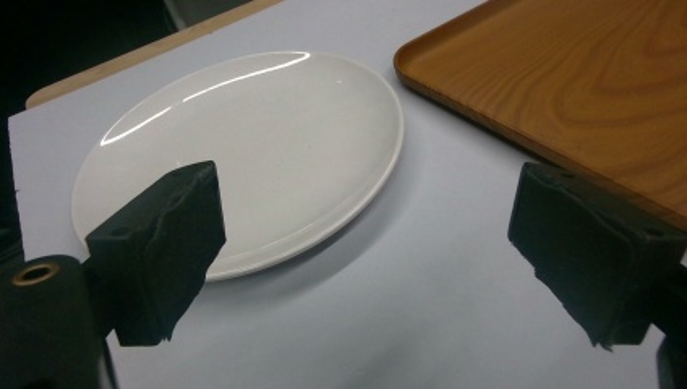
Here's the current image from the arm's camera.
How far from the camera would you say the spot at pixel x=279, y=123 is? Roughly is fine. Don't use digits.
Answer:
twenty-four centimetres
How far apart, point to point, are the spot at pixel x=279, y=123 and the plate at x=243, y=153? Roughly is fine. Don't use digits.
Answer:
three centimetres
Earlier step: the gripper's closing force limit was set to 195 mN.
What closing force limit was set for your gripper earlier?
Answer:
The closing force limit was set to 195 mN.
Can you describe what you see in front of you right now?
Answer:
I see a shiny oval-looking dish and part of a wood-grain tray resting on a pale flat surface. My two dark gripper fingers reach in from the left and right sides of the view. The area beyond the surface at the upper left is dark.
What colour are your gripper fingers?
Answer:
My gripper fingers are very dark, close to black.
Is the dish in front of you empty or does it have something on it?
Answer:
The dish is empty.
